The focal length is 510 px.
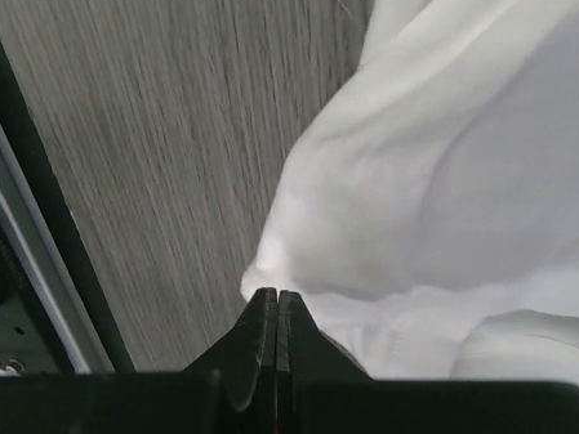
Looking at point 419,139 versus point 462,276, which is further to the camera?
point 462,276

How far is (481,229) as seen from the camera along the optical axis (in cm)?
14.7

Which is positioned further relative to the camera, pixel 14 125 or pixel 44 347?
pixel 44 347

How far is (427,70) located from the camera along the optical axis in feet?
0.415

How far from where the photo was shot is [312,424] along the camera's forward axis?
33 mm

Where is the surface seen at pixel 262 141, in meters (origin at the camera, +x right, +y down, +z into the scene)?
(-0.009, -0.025, 0.167)

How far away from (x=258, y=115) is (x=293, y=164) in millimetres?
20

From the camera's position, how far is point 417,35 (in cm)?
12.5

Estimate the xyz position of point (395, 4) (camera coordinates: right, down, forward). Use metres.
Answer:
(0.026, -0.052, 0.126)

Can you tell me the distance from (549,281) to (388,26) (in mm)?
89

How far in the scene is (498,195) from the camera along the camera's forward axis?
0.140 metres

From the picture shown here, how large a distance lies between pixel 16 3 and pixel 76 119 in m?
0.042

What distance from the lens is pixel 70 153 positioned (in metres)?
0.200

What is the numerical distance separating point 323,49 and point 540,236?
0.082 metres

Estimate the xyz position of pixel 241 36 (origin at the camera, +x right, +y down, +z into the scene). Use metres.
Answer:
(-0.014, -0.052, 0.148)

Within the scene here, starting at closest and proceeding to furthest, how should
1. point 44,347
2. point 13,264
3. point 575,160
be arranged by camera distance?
point 575,160, point 13,264, point 44,347

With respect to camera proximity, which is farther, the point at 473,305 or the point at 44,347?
the point at 44,347

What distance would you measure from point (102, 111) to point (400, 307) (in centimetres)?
12.6

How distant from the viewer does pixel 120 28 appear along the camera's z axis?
0.526 feet

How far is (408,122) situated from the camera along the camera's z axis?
135 millimetres

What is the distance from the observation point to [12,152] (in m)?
0.231

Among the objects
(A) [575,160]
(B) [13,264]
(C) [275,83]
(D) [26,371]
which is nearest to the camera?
(A) [575,160]
